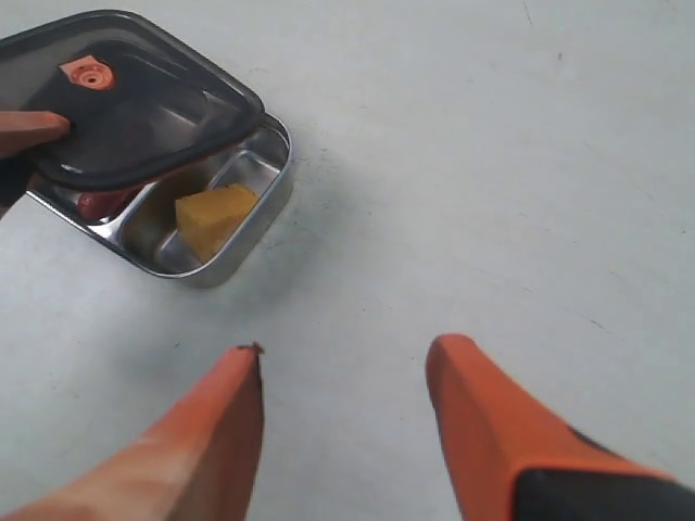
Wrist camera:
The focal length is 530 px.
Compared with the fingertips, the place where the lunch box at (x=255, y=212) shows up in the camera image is higher.
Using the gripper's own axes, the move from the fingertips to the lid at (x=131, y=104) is 11.8 centimeters to the left, 3.9 centimeters up and 20.8 centimeters forward.
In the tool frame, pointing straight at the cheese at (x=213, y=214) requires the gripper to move down.
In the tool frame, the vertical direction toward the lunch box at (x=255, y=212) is down.
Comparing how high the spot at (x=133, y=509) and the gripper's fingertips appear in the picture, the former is lower.
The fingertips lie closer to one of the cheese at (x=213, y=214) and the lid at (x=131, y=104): the lid.
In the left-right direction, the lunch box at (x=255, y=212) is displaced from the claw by 6.3 centimeters to the left.
